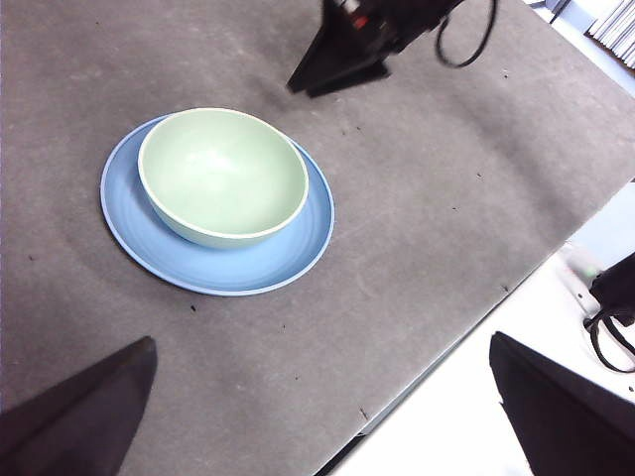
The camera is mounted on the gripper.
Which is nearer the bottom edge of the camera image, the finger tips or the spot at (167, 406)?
The spot at (167, 406) is closer to the bottom edge than the finger tips.
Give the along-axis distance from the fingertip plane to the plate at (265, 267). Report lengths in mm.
Looks like 254 mm.
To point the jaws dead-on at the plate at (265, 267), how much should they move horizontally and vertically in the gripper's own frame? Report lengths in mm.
Go 53 mm to the left and 90 mm down.
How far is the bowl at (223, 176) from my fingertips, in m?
Approximately 0.339 m.
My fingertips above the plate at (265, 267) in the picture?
No.
